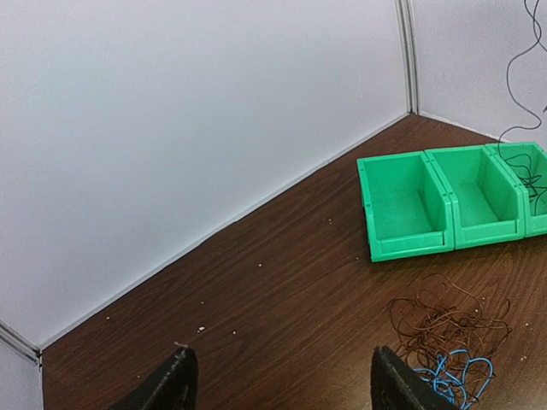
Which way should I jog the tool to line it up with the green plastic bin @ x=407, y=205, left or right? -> right
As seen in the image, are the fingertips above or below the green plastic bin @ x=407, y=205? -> below
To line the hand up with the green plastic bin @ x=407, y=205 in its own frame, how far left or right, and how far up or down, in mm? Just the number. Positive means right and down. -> [215, 93]
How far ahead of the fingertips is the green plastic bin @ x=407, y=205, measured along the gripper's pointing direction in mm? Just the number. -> 371
